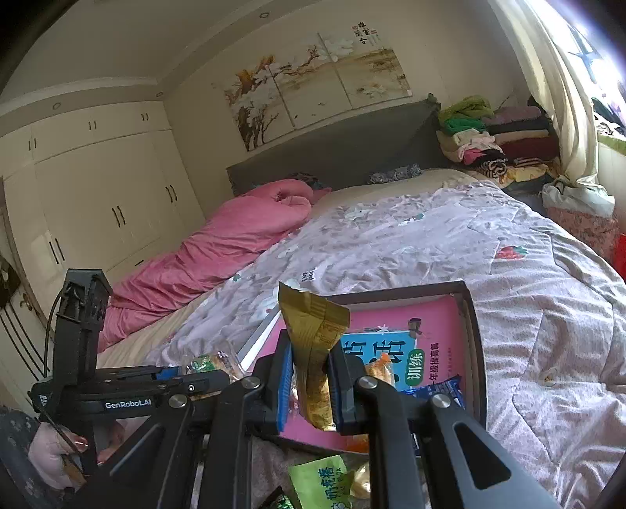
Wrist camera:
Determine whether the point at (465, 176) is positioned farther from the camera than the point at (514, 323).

Yes

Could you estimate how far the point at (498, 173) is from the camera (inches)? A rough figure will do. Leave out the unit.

40

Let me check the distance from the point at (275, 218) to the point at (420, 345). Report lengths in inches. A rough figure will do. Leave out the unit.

30

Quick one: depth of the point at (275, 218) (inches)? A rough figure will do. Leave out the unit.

36

